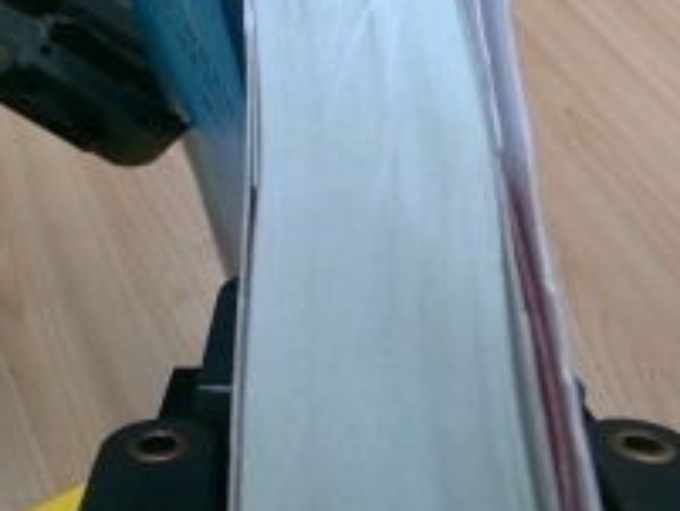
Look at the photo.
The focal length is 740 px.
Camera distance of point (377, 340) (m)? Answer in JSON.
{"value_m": 0.07}
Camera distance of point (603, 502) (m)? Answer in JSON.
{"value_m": 0.07}
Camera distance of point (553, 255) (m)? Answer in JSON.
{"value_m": 0.34}
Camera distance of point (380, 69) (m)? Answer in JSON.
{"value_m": 0.09}
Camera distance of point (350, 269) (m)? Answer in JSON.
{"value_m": 0.08}
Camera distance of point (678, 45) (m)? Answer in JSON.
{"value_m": 0.41}
